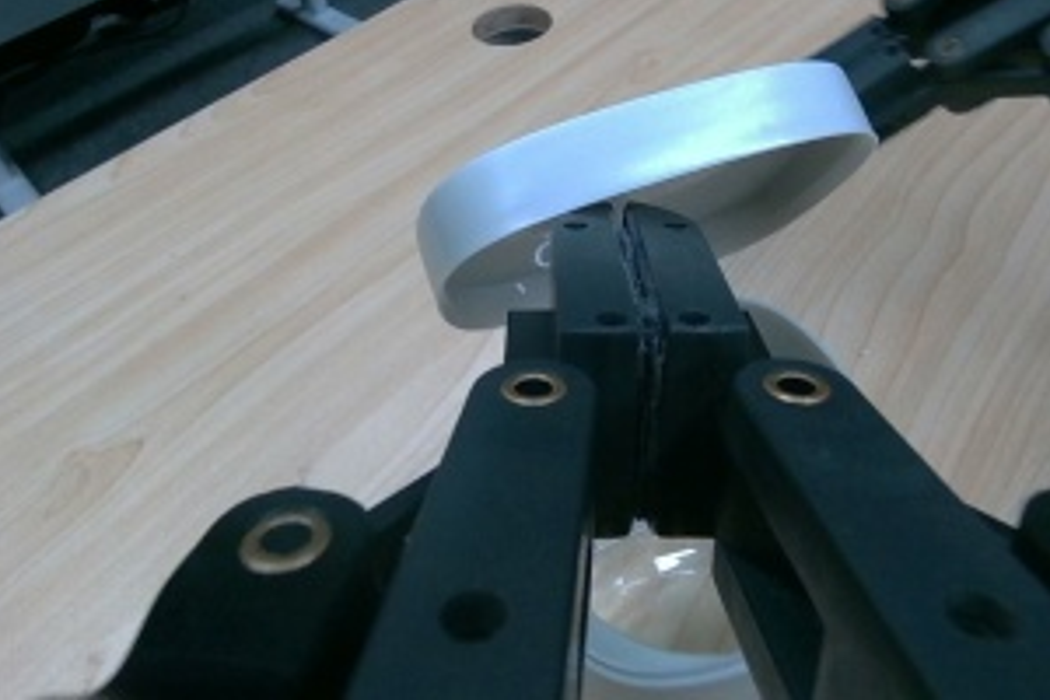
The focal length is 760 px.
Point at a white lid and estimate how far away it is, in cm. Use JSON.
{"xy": [726, 148], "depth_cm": 11.1}
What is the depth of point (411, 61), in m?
0.450
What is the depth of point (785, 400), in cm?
7.5
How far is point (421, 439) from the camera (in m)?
0.274
